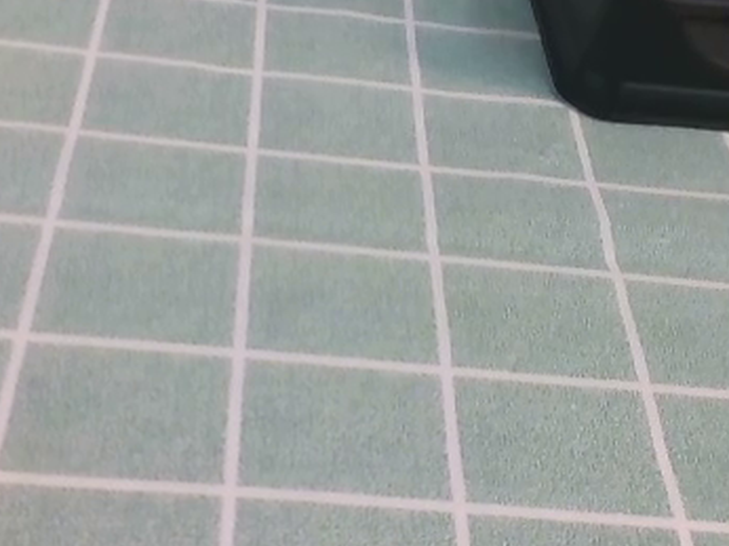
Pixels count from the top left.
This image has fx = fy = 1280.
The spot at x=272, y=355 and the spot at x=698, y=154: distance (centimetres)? 16.3
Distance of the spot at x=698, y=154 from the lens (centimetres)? 39.9
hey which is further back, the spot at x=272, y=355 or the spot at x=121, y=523 spot at x=272, y=355
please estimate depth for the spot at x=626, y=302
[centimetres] 34.4
